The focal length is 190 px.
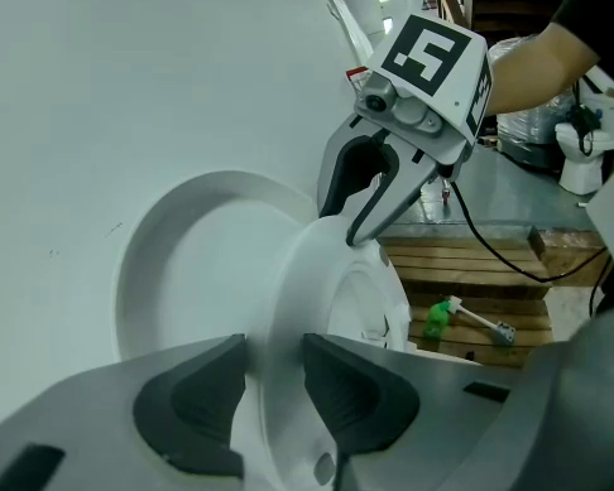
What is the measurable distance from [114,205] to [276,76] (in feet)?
1.352

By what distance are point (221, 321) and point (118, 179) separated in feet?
0.578

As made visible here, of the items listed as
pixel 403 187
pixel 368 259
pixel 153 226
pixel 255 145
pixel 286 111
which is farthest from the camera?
pixel 286 111

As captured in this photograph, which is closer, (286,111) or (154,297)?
(154,297)

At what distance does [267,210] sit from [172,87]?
0.671 feet

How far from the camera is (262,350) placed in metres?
0.093

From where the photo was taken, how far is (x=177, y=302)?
5.54 inches

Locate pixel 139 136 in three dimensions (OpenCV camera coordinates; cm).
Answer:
(-17.0, -11.5, 13.6)

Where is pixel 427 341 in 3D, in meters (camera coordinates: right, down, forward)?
(0.545, 0.420, 0.757)

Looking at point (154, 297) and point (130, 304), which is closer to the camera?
point (130, 304)

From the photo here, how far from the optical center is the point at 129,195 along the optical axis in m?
0.133

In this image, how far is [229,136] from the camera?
23.8 centimetres

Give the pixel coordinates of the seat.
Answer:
[312, 289]

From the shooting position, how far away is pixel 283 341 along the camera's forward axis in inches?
3.88

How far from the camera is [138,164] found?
0.139m

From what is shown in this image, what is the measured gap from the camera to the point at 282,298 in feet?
0.340

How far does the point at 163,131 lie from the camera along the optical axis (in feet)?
0.519

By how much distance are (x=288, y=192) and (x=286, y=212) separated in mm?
36
